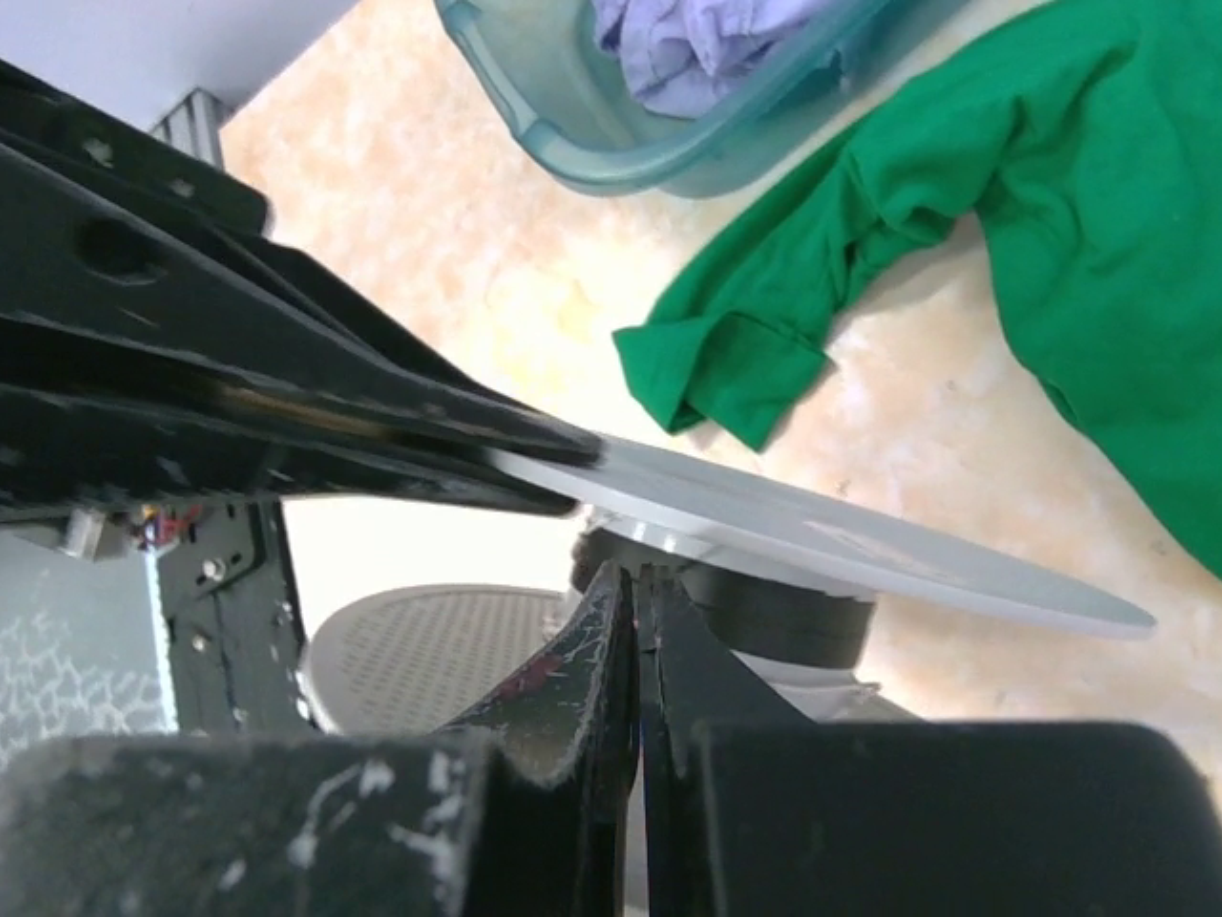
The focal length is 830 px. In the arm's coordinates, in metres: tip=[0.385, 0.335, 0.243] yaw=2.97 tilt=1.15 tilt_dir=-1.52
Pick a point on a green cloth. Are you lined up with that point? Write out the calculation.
Green cloth: pixel (1201, 151)
Spot straight below the gripper: (732, 595)
Error right in the image: about 0.125 m
Error up in the image: about 0.149 m
Image right, in the arm's axes = (cos(yaw), sin(yaw)) = (cos(2.97), sin(2.97)) = (-0.985, 0.171)
Image up, in the arm's axes = (-sin(yaw), cos(yaw)) = (-0.171, -0.985)
Move = error right * image right + error up * image up = 0.125 * (-0.985, 0.171) + 0.149 * (-0.171, -0.985) = (-0.149, -0.125) m
Target = tip + move = (0.385, 0.335) + (-0.149, -0.125) = (0.236, 0.210) m
Distance to move = sqrt((-0.149)^2 + (-0.125)^2) = 0.194 m
Lined up (within 0.02 m)? 0.194 >= 0.02, so no
